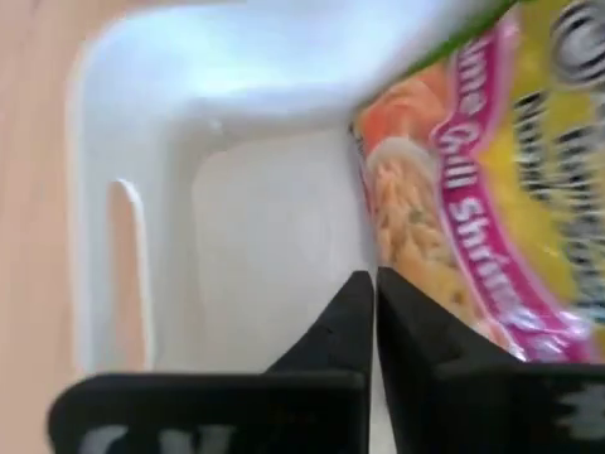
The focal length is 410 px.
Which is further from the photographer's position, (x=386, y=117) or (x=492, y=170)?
(x=386, y=117)

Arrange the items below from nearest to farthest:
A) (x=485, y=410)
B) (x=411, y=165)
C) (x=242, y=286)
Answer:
(x=485, y=410), (x=411, y=165), (x=242, y=286)

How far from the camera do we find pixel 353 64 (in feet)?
0.493

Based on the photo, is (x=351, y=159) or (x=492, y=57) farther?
(x=351, y=159)

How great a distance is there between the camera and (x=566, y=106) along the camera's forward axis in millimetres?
95

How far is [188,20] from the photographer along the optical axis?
126mm

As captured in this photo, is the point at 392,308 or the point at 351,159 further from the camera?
the point at 351,159

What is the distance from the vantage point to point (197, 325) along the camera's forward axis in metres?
0.170

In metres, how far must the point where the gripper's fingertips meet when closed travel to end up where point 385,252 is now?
0.032

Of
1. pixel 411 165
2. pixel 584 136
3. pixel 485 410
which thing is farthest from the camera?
pixel 411 165

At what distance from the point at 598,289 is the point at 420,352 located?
54mm

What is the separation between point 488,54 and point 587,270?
64 millimetres

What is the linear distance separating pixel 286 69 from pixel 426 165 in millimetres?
66

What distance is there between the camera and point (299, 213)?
0.177m

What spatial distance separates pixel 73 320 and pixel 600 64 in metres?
0.196

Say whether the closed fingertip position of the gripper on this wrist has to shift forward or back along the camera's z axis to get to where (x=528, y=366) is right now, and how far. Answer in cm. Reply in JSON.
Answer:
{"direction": "back", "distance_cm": 6.9}

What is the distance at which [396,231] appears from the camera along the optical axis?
0.133 metres

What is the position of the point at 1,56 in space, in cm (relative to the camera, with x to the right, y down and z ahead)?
(-14.1, -8.0, 19.9)

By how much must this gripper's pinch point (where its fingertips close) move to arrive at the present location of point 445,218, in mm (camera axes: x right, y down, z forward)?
(25, -21, 9)

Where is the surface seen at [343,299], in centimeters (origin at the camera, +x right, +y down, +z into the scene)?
(0.9, 1.5, 8.6)

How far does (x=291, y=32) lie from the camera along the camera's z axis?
0.136 metres

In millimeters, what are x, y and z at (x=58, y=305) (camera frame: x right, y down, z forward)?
(-100, 32, 175)

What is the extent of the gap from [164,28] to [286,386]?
124 mm

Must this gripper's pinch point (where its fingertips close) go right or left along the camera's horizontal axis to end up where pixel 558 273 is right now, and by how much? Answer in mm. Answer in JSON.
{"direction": "right", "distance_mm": 45}

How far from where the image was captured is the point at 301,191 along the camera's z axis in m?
0.180

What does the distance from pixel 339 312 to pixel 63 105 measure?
178 mm

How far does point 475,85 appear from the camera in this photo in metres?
0.115
